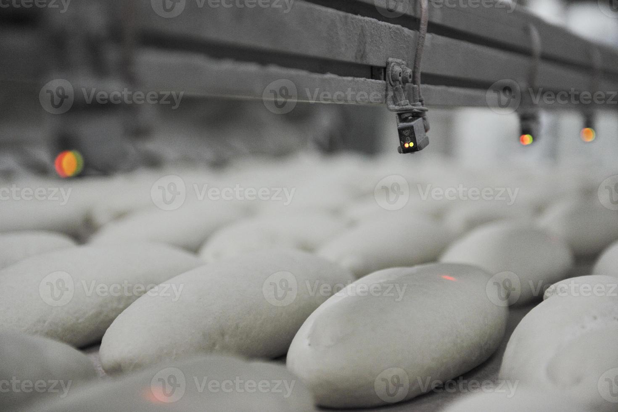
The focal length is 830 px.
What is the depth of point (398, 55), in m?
0.64
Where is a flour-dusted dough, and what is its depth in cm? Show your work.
Location: (225, 309)
Edge pixels: (101, 348), (349, 272)
Size in the image = sqrt((349 - 101)^2 + (348 - 272)^2) = 259 px
True size ≈ 21.0 cm
Distance = focal length * true size / size in the image = 830 * 21.0 / 259 = 67.3 cm
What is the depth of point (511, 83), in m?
0.85
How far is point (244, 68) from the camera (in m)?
0.61
